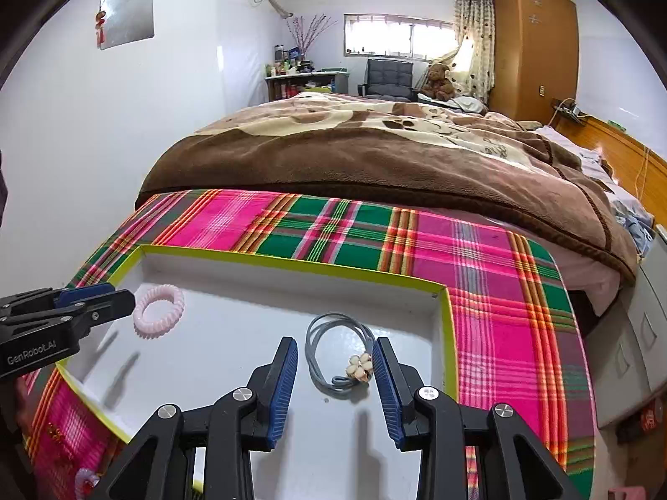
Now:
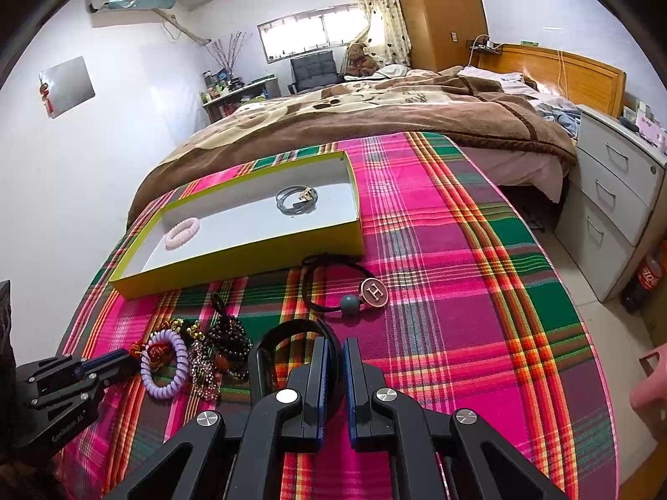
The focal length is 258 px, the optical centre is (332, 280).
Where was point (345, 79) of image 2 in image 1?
[419, 98]
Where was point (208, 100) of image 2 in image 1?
[272, 75]
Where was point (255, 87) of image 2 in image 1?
[324, 76]
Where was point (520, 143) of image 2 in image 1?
[594, 250]
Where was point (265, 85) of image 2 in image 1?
[335, 77]
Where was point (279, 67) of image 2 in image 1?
[354, 63]
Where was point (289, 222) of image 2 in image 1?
[319, 408]
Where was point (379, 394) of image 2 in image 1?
on the gripper
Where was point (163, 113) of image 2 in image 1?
[221, 74]
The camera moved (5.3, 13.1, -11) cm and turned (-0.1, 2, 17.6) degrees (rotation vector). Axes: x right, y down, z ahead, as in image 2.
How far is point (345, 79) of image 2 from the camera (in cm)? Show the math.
In image 1: (419, 98)
Lens distortion: too large to triangulate
Estimated depth ≈ 191.5 cm
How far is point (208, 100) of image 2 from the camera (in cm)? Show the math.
In image 1: (272, 75)
Lens distortion: too large to triangulate
Estimated depth ≈ 198.4 cm
